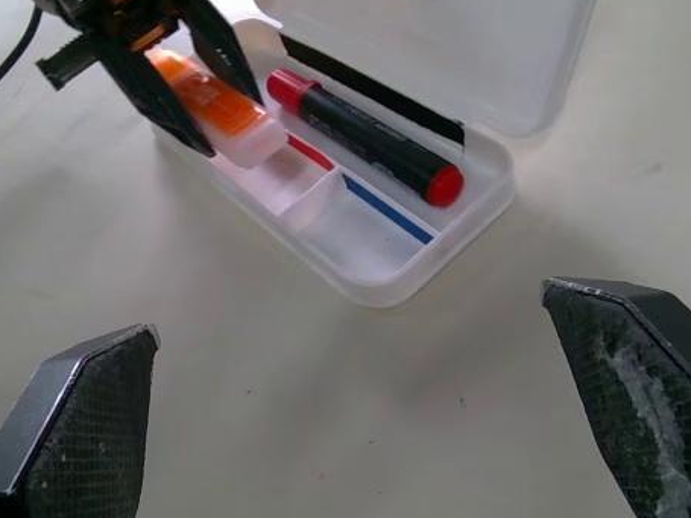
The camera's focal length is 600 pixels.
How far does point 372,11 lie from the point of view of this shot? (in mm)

285 mm

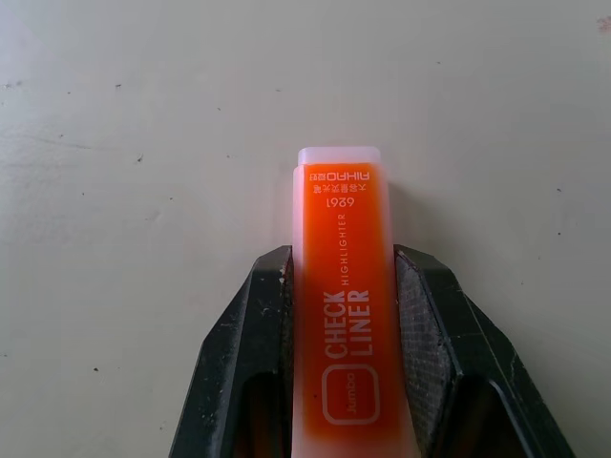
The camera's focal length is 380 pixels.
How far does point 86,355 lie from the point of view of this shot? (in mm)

97 mm

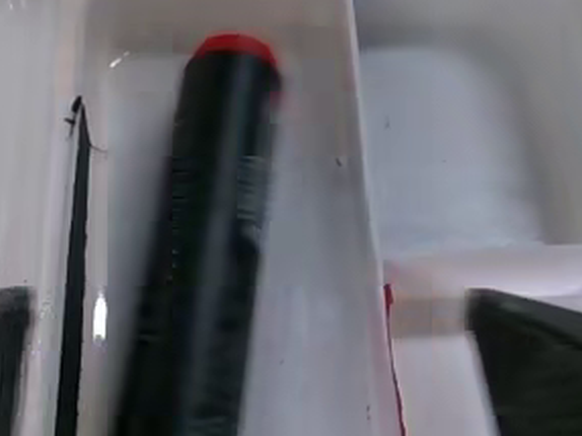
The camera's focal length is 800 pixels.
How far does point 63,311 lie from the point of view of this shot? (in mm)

124 mm

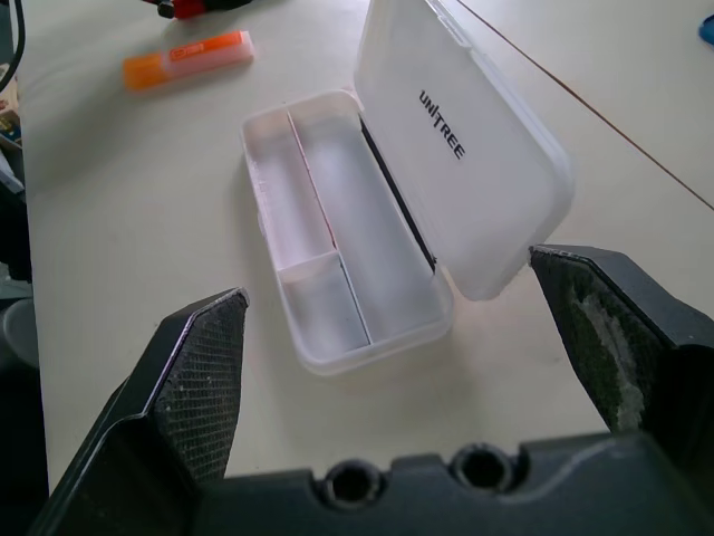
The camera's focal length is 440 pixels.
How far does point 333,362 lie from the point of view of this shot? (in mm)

216 mm

